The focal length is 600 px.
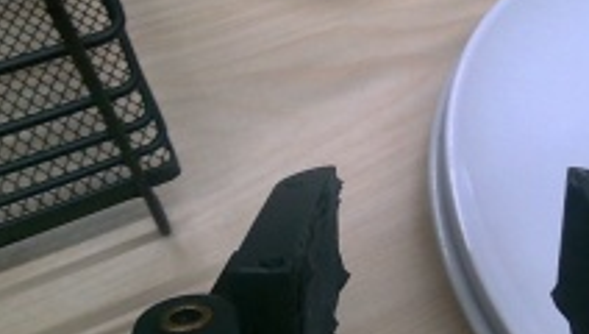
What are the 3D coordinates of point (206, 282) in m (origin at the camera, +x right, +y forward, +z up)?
(-0.024, 0.177, -0.033)

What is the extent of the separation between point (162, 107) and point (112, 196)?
0.059 m

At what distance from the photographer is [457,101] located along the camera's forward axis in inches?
7.06

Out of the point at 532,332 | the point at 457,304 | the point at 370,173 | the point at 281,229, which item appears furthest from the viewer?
the point at 370,173

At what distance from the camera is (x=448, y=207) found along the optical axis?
16.5 cm

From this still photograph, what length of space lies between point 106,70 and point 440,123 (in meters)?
0.114

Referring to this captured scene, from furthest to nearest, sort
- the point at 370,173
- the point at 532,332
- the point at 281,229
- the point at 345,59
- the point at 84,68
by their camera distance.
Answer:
the point at 345,59 → the point at 370,173 → the point at 532,332 → the point at 84,68 → the point at 281,229

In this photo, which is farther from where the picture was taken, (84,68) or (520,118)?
(520,118)

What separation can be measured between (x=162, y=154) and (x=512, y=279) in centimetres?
11.3

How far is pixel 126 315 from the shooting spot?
0.173 metres

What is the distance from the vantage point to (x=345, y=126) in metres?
0.204

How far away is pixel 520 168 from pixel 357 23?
85 millimetres

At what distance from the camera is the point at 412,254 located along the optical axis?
180 millimetres

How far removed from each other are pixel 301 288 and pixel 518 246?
0.106 metres

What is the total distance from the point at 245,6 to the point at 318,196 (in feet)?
0.492

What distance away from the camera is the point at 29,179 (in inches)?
7.68

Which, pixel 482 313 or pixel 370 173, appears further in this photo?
pixel 370 173

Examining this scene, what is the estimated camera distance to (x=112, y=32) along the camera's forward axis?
12.0 cm

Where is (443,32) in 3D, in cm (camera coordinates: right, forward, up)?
(5.7, 22.6, 5.2)

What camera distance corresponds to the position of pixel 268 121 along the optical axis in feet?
0.674

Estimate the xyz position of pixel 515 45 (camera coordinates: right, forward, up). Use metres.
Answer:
(0.075, 0.197, 0.041)

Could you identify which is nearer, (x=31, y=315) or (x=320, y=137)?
(x=31, y=315)

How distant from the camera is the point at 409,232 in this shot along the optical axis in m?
0.184
